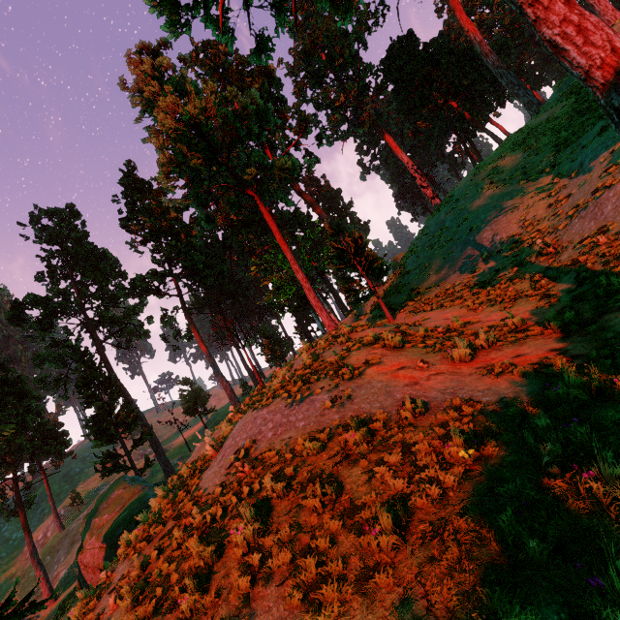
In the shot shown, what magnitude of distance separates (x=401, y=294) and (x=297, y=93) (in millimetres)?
37385

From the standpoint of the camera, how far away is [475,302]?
12547 mm

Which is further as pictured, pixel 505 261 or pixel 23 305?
pixel 23 305

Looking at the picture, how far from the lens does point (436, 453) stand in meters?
4.57

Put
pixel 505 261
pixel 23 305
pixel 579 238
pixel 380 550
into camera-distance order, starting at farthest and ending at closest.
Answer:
pixel 23 305 → pixel 505 261 → pixel 579 238 → pixel 380 550

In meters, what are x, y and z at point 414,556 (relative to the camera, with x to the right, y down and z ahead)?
(1.10, 2.61, 3.28)

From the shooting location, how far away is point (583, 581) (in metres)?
2.13

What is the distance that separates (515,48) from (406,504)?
264ft

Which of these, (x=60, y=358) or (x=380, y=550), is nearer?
(x=380, y=550)

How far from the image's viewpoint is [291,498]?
499 centimetres

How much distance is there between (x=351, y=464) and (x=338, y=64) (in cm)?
5316

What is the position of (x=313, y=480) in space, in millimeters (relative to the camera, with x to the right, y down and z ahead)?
(57, 2851, 5199)

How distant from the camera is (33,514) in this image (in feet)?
181

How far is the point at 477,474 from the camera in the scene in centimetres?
392

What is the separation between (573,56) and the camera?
4.43 meters

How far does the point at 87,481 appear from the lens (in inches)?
2311

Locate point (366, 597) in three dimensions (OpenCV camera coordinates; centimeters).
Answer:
(58, 294, 317)

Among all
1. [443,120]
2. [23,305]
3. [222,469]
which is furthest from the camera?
[443,120]

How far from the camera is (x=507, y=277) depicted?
13195 millimetres

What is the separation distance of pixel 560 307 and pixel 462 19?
3523 cm

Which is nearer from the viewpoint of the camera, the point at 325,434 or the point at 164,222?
the point at 325,434

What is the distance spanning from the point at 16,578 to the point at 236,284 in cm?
4315

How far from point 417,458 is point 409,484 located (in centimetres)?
47
